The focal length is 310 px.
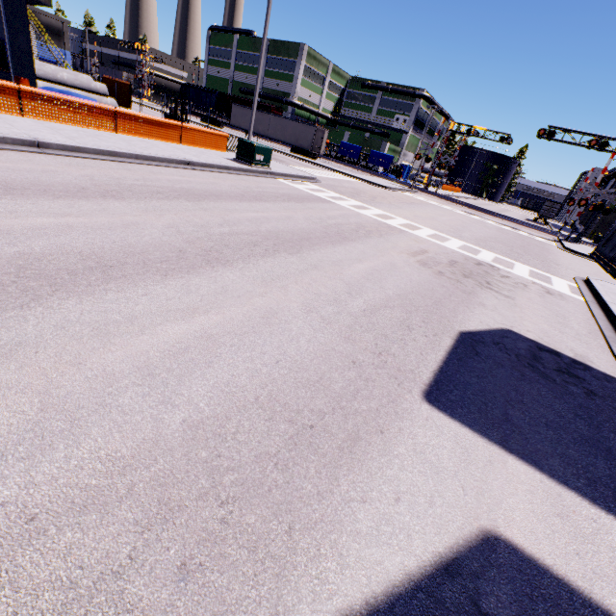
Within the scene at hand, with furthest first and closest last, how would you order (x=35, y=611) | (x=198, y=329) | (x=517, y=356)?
1. (x=517, y=356)
2. (x=198, y=329)
3. (x=35, y=611)

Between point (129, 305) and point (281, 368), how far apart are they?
2069 mm

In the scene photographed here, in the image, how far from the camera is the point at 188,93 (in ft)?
201

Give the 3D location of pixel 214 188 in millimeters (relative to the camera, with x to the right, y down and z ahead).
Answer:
(-3294, -4207, 10812)

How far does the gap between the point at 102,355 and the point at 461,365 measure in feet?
15.4

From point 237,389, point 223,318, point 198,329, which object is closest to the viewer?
point 237,389

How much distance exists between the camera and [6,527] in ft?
5.80

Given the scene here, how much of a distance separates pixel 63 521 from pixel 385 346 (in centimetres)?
386

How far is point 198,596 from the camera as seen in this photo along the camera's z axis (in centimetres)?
173

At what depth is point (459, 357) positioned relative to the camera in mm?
4875

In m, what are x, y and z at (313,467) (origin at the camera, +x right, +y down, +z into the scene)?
(0.04, 1.34, 2.59)

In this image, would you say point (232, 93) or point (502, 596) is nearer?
point (502, 596)

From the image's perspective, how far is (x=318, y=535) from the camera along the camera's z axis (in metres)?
2.15

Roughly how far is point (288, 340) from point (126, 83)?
106ft

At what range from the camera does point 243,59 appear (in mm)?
57875

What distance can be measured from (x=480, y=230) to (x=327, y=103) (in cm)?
5441

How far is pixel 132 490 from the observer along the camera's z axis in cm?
210

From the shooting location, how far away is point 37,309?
336cm

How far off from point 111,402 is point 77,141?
11.8 metres

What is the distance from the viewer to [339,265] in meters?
7.20

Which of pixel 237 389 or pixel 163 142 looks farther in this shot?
pixel 163 142

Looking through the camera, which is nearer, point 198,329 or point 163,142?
point 198,329

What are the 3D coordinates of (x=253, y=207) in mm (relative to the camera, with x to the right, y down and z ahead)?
(-1745, -3227, 9883)
